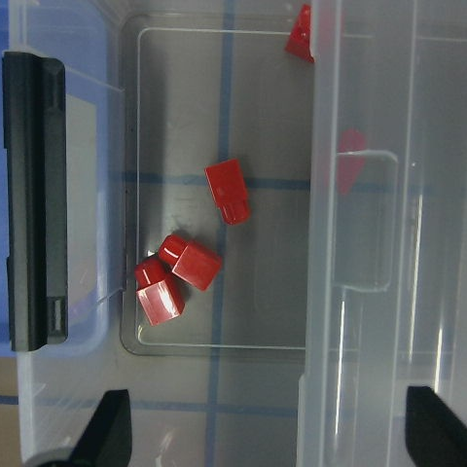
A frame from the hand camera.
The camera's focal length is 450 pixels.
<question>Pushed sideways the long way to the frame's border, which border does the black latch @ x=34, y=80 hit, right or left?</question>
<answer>right</answer>
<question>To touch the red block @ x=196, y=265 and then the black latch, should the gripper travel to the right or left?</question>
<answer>left</answer>
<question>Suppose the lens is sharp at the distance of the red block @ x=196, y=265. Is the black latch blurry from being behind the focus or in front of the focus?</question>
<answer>in front of the focus</answer>
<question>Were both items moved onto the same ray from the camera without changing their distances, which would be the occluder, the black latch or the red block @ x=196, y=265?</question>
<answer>the black latch</answer>
